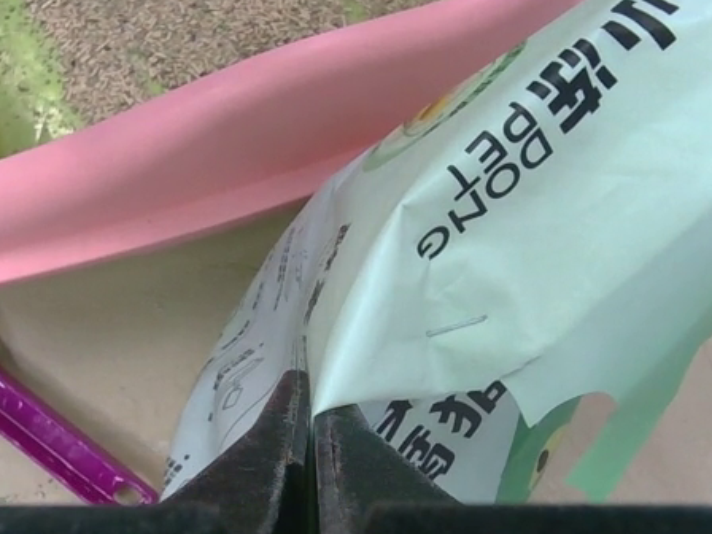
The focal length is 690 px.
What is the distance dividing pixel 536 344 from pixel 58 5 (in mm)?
325

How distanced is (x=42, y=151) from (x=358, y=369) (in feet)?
0.55

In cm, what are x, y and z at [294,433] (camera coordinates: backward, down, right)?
(-10.4, 2.5, -0.9)

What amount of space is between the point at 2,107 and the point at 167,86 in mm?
84

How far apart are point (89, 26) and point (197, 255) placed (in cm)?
13.1

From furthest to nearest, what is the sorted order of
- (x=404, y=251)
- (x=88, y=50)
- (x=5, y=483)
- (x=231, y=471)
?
1. (x=88, y=50)
2. (x=5, y=483)
3. (x=404, y=251)
4. (x=231, y=471)

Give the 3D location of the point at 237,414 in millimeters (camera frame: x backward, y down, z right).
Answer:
(-181, 39, -32)

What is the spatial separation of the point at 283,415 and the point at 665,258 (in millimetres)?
83

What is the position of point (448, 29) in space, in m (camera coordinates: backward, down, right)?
(-0.241, -0.080, 0.031)

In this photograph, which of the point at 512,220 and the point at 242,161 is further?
the point at 242,161

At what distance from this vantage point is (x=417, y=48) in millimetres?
240

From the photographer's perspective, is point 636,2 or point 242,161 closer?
point 636,2

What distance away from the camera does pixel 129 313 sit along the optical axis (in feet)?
1.13

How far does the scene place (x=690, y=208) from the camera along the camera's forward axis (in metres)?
0.14

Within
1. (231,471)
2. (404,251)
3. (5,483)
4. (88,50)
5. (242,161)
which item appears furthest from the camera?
(88,50)

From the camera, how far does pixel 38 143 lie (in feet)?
1.13

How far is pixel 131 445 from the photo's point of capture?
33.5cm

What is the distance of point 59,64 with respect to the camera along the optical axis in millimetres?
353

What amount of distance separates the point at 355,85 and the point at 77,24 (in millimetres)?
195

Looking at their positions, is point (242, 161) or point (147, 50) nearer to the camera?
point (242, 161)

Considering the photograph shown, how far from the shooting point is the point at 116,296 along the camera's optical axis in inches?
13.58

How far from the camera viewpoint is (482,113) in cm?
13.7

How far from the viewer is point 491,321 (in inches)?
5.45
